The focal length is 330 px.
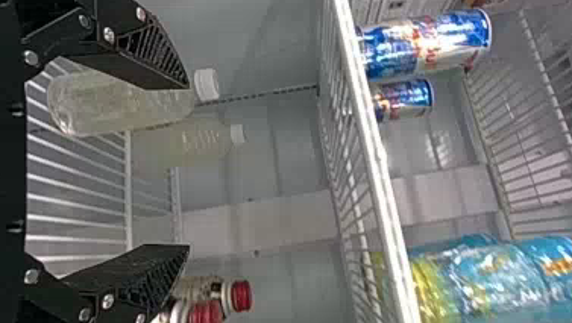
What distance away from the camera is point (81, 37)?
123mm

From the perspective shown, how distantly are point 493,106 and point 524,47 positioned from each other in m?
0.131

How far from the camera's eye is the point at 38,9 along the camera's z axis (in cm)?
11.1

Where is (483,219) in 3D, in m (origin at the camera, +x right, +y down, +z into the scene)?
(0.347, 0.102, 0.558)

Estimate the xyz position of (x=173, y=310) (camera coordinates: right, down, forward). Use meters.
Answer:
(-0.093, 0.123, 0.275)

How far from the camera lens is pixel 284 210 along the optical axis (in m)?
0.576

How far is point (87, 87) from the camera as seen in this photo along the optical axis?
12.50 inches

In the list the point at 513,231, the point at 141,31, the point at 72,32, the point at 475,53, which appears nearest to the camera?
the point at 72,32

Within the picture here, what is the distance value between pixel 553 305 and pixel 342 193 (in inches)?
12.83

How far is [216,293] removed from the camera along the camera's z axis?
407 mm

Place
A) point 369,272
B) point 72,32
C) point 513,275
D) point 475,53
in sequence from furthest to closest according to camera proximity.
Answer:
point 369,272
point 475,53
point 513,275
point 72,32

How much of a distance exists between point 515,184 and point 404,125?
0.693 ft

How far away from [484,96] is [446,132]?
0.093 m

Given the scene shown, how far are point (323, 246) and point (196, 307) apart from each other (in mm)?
329

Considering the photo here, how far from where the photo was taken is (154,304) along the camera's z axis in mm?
151

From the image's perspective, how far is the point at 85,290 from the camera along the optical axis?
0.124m

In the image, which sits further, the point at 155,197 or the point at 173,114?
the point at 155,197

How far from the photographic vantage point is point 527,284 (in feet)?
0.789

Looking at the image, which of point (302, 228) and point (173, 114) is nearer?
point (173, 114)

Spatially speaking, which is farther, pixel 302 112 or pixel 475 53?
pixel 302 112

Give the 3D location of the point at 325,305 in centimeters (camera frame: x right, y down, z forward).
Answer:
(6.7, 24.5, 55.3)

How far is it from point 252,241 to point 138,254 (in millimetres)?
408

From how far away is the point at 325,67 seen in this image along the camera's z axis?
0.455m
